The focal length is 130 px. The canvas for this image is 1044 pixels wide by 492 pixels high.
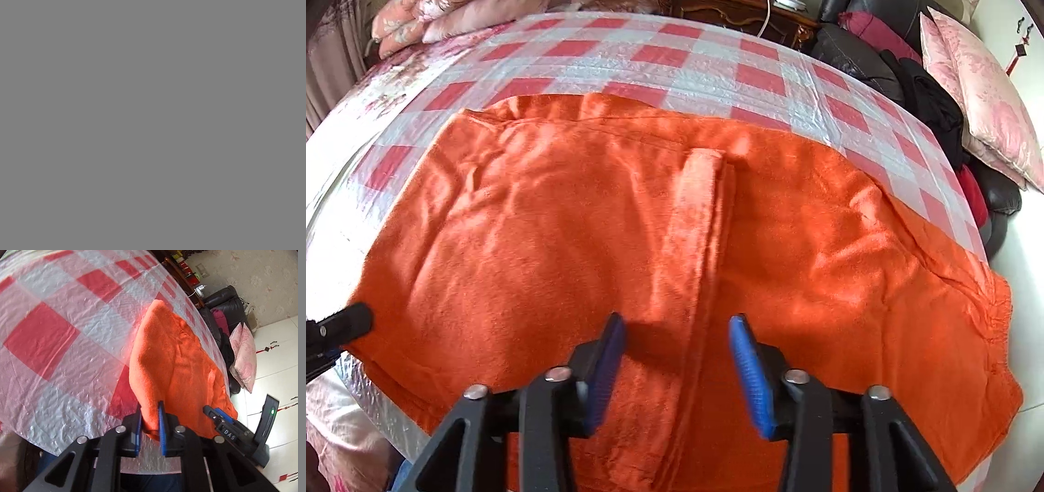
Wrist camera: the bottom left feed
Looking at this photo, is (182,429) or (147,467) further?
(147,467)

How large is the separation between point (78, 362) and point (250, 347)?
4.295 feet

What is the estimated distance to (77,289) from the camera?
0.115m

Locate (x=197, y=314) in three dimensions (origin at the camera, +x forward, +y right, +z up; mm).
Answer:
(498, 214, 251)

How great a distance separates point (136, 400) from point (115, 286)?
0.569 feet

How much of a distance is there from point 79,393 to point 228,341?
114.9 centimetres

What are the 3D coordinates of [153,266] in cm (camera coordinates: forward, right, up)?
(32.4, 1.4, 35.4)

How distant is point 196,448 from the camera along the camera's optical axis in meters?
0.059

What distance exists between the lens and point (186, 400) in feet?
0.618

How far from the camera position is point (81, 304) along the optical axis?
116 mm

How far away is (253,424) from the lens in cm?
85.4

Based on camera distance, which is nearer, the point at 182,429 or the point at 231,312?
the point at 182,429

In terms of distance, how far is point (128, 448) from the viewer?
0.066 m

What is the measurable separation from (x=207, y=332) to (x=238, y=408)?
103.9 centimetres

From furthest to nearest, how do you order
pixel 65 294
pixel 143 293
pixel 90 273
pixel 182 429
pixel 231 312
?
pixel 231 312 → pixel 143 293 → pixel 90 273 → pixel 65 294 → pixel 182 429

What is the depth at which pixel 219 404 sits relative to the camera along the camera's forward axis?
31.5 cm

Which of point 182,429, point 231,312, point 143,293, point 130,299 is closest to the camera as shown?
point 182,429

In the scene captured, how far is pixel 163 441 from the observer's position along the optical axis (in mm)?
71

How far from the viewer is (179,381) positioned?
187 mm

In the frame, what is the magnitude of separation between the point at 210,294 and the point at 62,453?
1.701 m

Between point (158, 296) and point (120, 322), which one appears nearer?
point (120, 322)

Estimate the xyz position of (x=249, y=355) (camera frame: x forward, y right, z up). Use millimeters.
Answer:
(892, 916, 144)

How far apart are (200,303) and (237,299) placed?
491 mm
